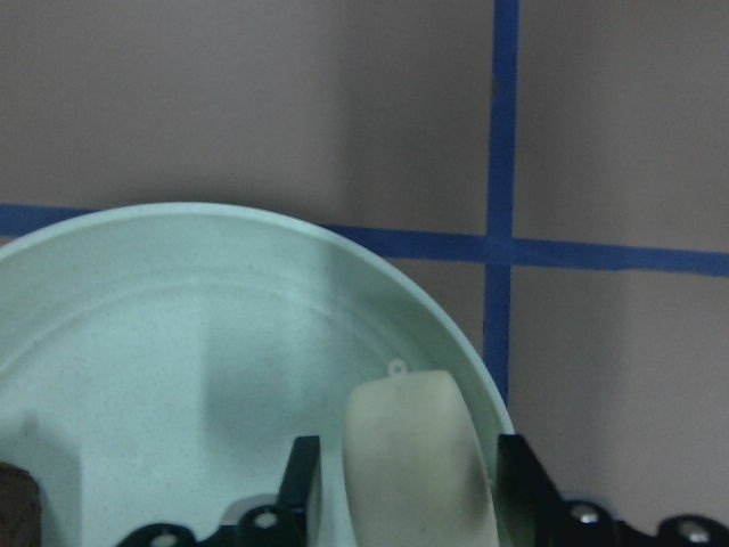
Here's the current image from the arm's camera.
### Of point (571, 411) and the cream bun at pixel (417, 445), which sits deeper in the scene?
point (571, 411)

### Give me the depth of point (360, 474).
14.3 centimeters

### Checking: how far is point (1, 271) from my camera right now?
14.1 centimeters

